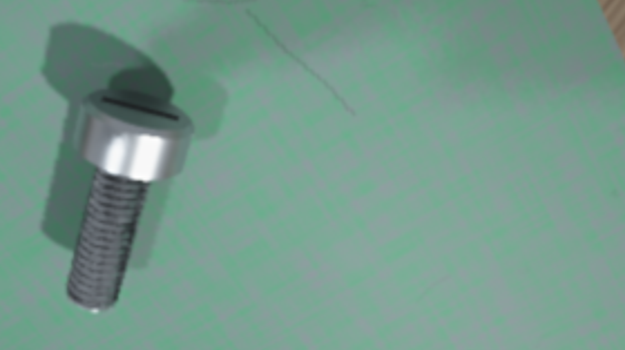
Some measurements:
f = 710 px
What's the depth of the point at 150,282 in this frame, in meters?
0.219 m
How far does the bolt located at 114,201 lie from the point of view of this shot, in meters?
0.183 m
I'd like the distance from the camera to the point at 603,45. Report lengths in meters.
0.210 m
